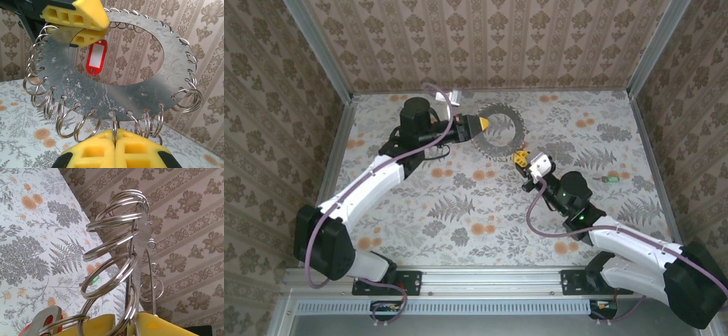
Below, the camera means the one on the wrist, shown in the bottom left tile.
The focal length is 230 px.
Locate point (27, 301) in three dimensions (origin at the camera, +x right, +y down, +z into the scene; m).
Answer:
(-0.157, 0.092, 0.428)

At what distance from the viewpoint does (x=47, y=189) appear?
64.7cm

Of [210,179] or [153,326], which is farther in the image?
[210,179]

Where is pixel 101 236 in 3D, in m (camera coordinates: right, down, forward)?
(-0.036, -0.052, 0.763)

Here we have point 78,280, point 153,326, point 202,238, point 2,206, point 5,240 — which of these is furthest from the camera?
point 202,238

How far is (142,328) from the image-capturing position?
0.254 feet

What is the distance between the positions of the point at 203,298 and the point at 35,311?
513mm

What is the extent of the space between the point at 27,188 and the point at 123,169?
0.997ft

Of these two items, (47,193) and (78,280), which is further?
(47,193)

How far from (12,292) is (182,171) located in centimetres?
54.2

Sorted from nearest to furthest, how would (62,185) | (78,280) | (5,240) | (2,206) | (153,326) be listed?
(153,326) → (5,240) → (2,206) → (78,280) → (62,185)

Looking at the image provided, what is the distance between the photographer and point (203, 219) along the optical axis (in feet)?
2.13

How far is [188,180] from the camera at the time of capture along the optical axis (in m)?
0.64

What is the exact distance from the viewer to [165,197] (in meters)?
0.68

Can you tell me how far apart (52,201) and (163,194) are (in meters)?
0.33

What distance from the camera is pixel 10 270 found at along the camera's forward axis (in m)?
0.43

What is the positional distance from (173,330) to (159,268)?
680 mm

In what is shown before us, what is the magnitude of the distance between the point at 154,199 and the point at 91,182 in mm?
228

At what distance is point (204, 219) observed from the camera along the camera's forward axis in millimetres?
648

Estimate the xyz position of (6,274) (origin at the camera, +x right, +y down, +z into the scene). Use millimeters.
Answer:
(-193, 42, 419)

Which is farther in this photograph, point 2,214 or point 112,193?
point 112,193

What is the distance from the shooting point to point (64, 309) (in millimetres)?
487

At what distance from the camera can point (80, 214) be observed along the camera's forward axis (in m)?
0.72
